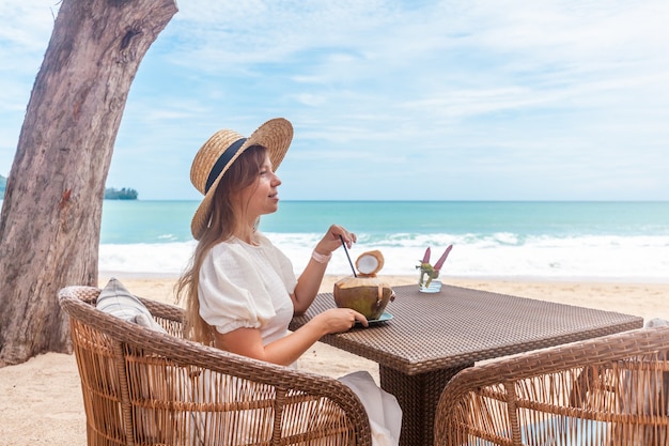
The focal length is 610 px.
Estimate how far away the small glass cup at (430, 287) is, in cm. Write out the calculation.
Edge pixels: (419, 286), (442, 286)
Real size ~ 9.3 cm
Size in the image = 442 - 419 = 23 px
Distance = focal length * real size / size in the image = 610 * 9.3 / 23 = 246.7 cm
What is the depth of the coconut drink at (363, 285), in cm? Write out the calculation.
Edge pixels: (369, 251), (369, 320)
Real size ~ 20.3 cm
Size in the image = 320 - 251 = 69 px
Distance = focal length * real size / size in the image = 610 * 20.3 / 69 = 179.5 cm
